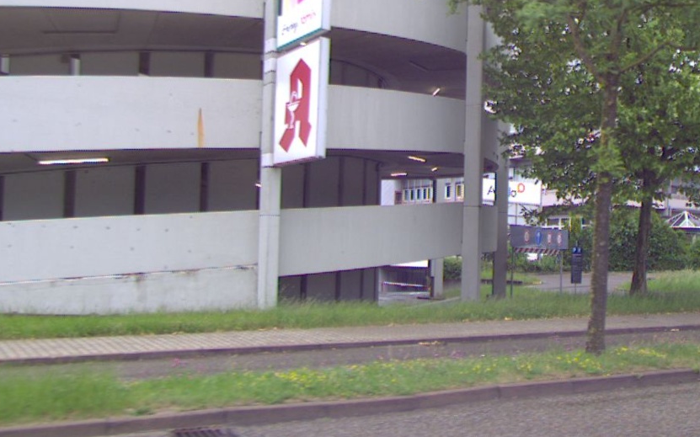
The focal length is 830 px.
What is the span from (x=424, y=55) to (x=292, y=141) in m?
9.93

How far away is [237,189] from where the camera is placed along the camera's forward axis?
23887 millimetres

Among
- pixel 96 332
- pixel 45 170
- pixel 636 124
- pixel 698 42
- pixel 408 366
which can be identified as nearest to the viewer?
pixel 408 366

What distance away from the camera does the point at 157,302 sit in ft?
60.3

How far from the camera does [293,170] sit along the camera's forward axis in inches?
989

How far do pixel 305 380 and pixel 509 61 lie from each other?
19625 millimetres

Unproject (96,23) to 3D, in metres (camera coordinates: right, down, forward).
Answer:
(-5.84, -4.38, 20.54)

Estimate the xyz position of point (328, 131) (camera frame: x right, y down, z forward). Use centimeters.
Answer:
(-48, -202, 2045)

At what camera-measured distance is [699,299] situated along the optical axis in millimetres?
21141

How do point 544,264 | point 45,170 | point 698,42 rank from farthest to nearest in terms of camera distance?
point 544,264
point 45,170
point 698,42

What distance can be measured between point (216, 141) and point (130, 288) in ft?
11.7

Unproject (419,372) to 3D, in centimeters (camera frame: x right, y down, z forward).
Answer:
(79, 167, 931)

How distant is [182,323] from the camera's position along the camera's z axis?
15978 millimetres

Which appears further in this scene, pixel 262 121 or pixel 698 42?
pixel 262 121

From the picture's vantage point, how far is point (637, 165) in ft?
78.9

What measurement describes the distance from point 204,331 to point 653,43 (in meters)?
8.85

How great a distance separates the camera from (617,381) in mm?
9429

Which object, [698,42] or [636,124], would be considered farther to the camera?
[636,124]

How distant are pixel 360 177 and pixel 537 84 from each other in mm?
8129

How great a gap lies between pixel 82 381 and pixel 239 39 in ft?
52.9

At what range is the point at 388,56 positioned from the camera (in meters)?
26.8

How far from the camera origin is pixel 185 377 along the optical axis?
29.4 ft

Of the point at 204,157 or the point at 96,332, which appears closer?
the point at 96,332
